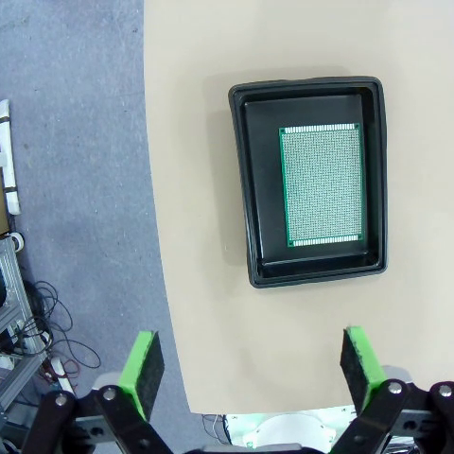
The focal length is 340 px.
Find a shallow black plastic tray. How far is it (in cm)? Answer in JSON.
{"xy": [263, 106], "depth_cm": 30.6}
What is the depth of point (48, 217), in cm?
123.3
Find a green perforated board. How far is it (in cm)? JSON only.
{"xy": [322, 155], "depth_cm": 32.0}
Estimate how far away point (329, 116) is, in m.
0.309
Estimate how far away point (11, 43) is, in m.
1.004
